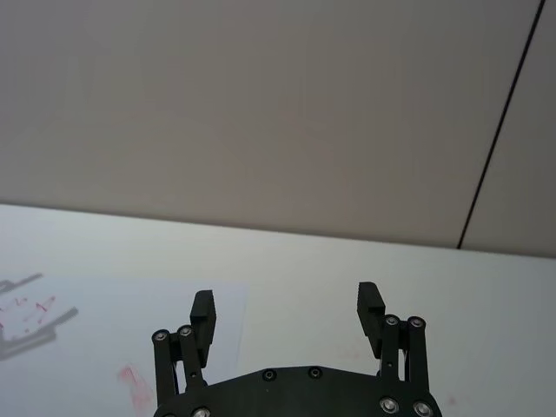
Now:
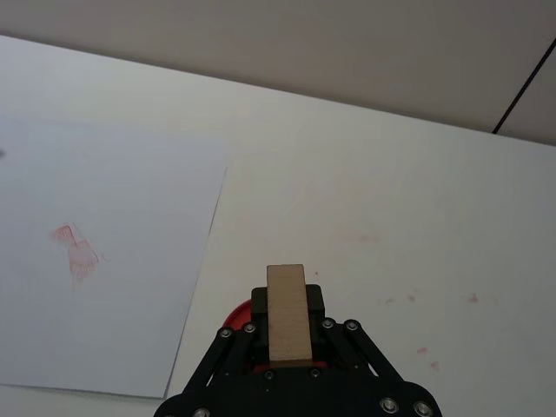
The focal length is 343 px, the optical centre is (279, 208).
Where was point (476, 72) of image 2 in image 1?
[430, 205]
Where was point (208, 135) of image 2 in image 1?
[228, 280]
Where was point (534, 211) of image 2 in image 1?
[496, 317]
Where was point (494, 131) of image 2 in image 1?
[458, 246]
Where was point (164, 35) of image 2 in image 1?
[190, 200]
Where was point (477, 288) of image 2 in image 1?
[455, 391]
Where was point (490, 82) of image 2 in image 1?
[443, 212]
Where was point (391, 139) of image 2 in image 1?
[372, 266]
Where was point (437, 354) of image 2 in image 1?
out of view
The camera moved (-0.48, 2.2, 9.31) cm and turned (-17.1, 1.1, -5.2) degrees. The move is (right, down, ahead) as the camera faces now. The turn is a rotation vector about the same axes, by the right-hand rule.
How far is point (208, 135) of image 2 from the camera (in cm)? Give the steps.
Same point in image 1: (228, 280)
Lens distortion: small
Without the rotation = (228, 280) rotated by (17.1, -1.1, 5.2) degrees = (220, 172)
Disparity in y = 172 − 135 = 37 px
Pixels from centre = 172 − 208 = -36 px
Depth = (focal length × move down − pixels from centre × move ahead) ÷ disparity = (343 × 2.2 − (-36) × 9.31) ÷ 37 = (754.6 − (-335.16)) ÷ 37 = 1089.76 ÷ 37 = 29.5 cm
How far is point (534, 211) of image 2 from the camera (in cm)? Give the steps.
Same point in image 1: (496, 317)
Lens distortion: small
Without the rotation = (496, 317) rotated by (17.1, -1.1, 5.2) degrees = (470, 228)
Disparity in x = 470 − 534 = -64 px
Pixels from centre = 470 − 279 = 191 px
Depth = (focal length × move right − pixels from centre × move ahead) ÷ disparity = (343 × (-0.48) − 191 × 9.31) ÷ (-64) = (-164.64 − 1778.21) ÷ (-64) = -1942.85 ÷ (-64) = 30.4 cm
